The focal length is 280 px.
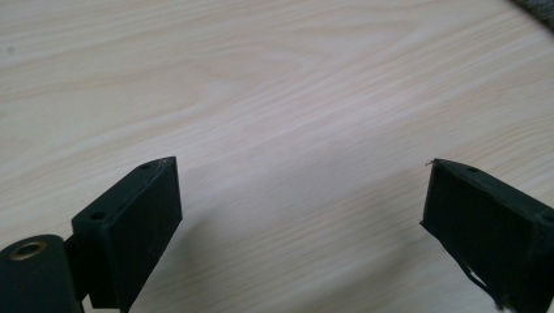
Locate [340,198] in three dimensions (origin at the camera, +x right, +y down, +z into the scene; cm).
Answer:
(2.5, 1.7, 11.0)

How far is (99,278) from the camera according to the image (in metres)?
0.061

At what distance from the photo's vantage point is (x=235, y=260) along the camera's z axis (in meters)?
0.099

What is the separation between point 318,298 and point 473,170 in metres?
0.062

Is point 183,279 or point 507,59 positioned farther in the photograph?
point 507,59

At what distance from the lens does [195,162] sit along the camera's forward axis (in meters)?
0.118

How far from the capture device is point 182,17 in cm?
16.1

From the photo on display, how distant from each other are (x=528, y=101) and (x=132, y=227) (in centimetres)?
17.3

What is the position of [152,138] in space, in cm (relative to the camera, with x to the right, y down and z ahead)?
(-5.4, -0.7, 12.3)

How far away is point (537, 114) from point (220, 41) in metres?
0.158

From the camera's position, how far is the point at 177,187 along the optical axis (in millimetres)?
87

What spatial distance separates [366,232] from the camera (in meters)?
0.104

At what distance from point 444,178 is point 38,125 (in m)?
0.162

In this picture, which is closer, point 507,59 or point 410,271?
point 410,271

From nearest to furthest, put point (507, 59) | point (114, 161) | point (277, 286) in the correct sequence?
point (277, 286), point (114, 161), point (507, 59)

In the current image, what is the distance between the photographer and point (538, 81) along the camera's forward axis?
0.139 meters

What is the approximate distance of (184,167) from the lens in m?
0.117
